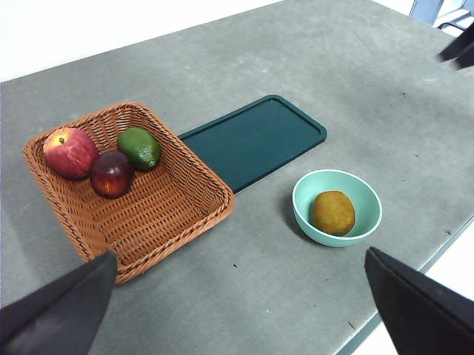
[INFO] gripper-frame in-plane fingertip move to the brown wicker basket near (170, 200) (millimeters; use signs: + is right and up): -110, -138
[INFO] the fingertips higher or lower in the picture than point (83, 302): higher
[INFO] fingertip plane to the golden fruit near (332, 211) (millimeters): 310
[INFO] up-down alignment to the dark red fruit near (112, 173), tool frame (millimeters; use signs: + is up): -87
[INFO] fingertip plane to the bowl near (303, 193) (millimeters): 352
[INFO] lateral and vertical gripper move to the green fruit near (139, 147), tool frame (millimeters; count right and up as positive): -156, -63
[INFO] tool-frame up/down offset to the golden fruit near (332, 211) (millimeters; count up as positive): -134
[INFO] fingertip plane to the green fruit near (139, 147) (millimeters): 385
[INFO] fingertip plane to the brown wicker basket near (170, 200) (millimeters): 359
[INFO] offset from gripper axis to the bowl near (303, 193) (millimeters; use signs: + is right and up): 88, -124
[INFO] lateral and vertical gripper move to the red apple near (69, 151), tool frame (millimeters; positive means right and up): -244, -61
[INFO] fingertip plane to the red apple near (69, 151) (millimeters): 354
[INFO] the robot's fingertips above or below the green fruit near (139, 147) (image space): below
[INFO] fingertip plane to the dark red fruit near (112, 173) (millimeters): 337
